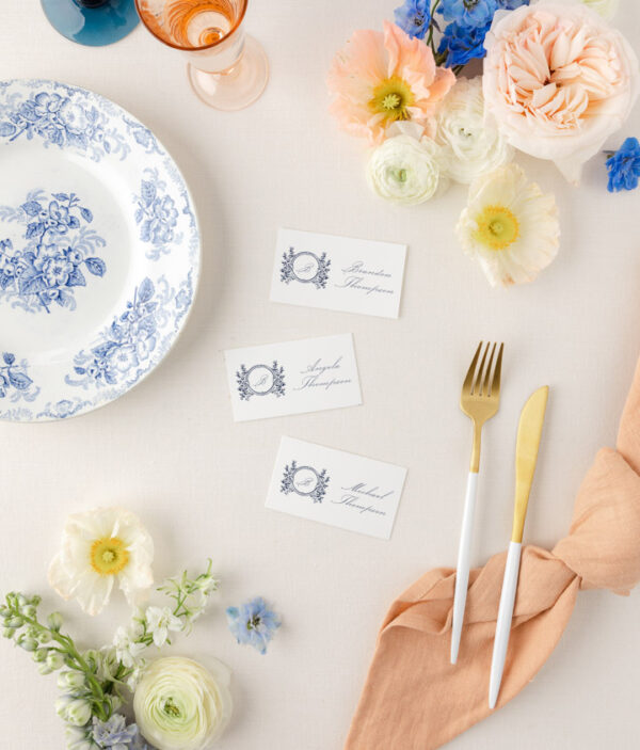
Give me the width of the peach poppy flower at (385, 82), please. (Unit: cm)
8.0
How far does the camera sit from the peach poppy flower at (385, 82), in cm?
65.0
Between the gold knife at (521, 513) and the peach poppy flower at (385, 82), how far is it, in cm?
30.3
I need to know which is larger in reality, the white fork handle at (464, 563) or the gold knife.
gold knife
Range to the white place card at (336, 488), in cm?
67.6
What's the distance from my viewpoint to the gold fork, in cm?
67.1
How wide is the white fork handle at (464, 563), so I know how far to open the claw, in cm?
0.7
